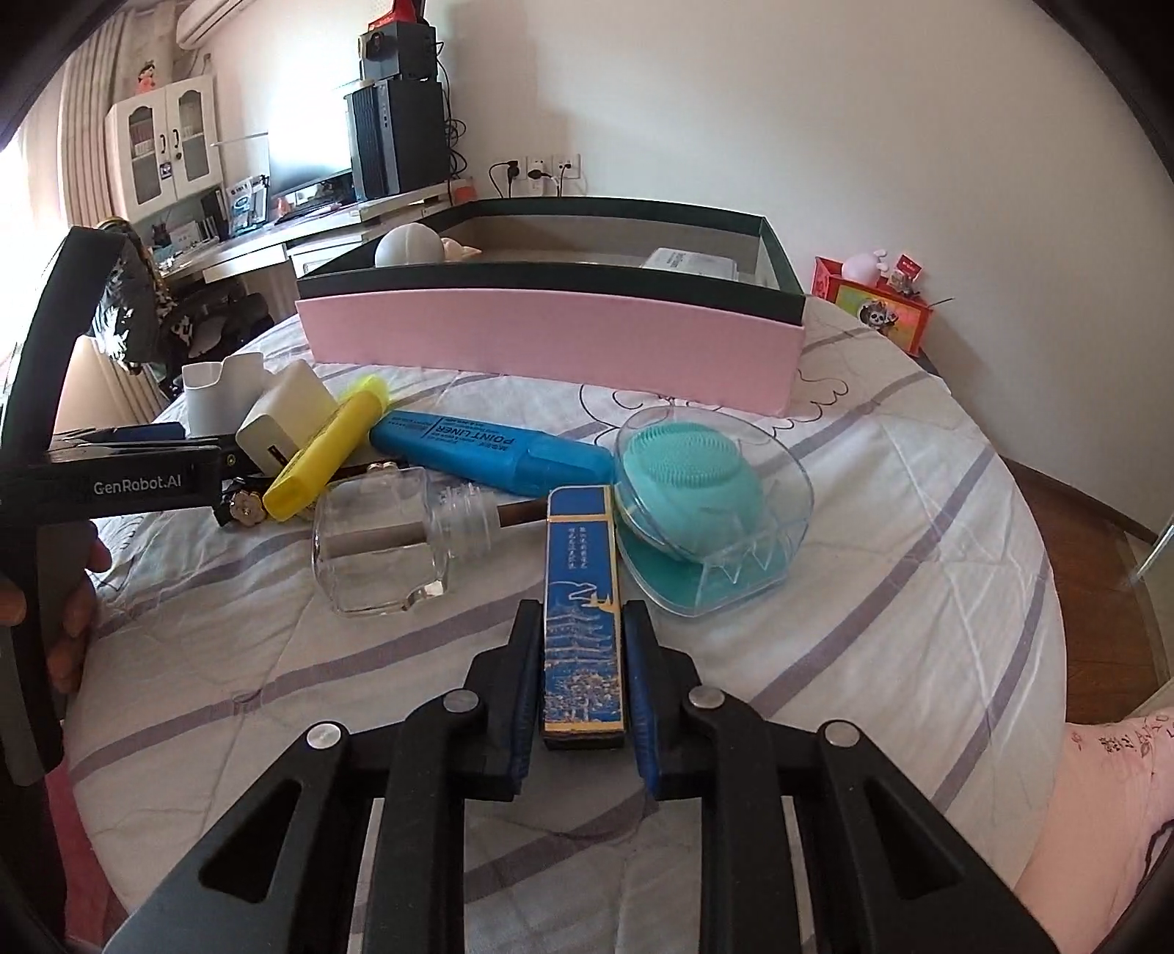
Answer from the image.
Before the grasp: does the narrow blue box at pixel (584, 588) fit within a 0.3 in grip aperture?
Nope

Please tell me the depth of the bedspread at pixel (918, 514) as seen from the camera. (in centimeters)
14.5

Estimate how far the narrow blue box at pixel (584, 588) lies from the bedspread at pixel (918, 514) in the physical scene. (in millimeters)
141

